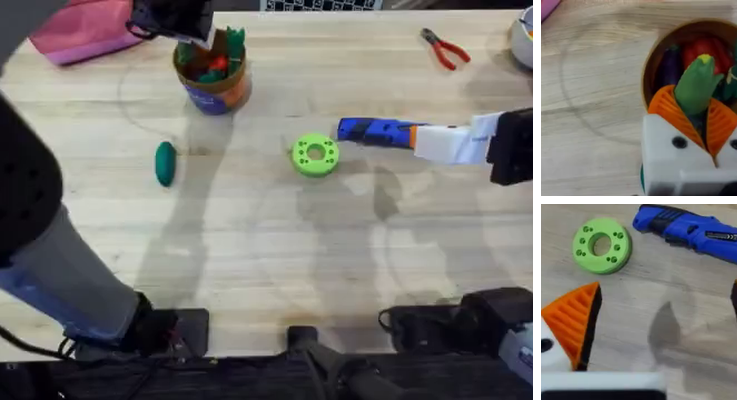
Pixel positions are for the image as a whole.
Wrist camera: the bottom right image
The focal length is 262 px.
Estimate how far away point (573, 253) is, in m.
0.404
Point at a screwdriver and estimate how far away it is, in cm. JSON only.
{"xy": [705, 236], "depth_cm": 35.8}
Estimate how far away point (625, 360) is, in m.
0.383
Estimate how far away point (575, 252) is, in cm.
40.3
